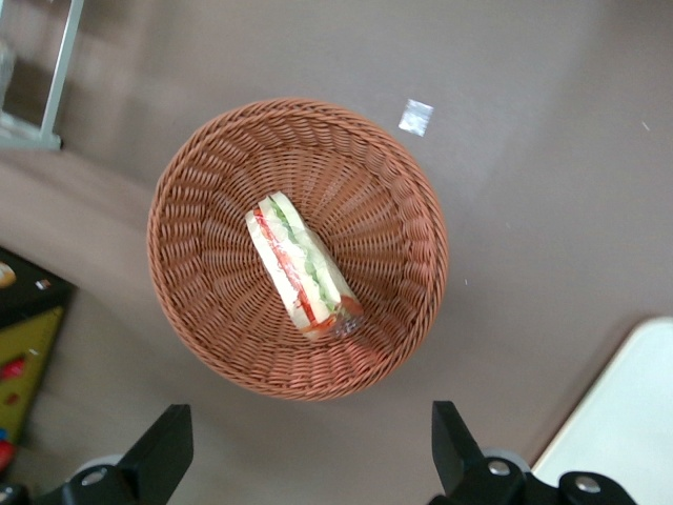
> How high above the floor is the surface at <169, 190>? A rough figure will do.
roughly 6 cm
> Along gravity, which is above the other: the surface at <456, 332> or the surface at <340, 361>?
the surface at <340, 361>
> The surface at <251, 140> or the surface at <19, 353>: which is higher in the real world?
the surface at <19, 353>
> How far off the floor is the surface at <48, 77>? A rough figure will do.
roughly 0 cm
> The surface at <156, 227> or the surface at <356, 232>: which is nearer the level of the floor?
the surface at <356, 232>
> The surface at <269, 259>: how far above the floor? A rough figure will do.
roughly 7 cm
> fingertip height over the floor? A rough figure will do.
roughly 28 cm
